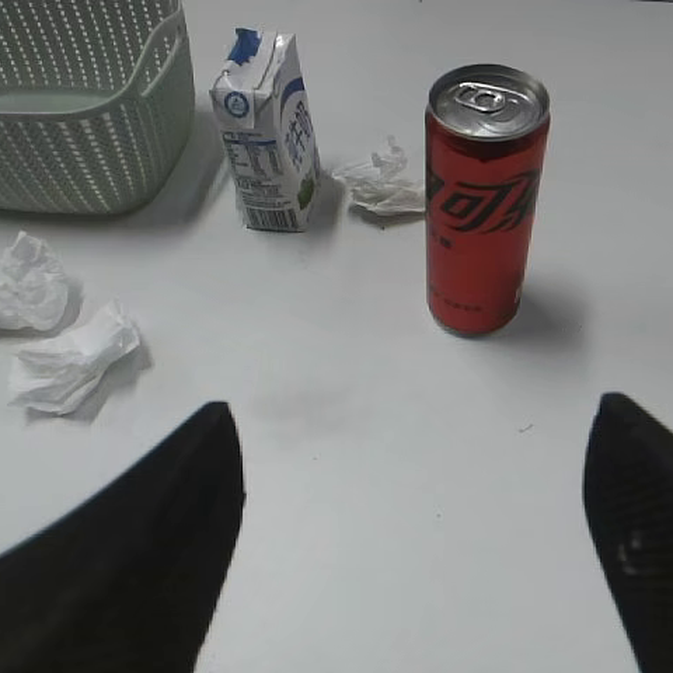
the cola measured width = 0.054m
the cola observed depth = 0.318m
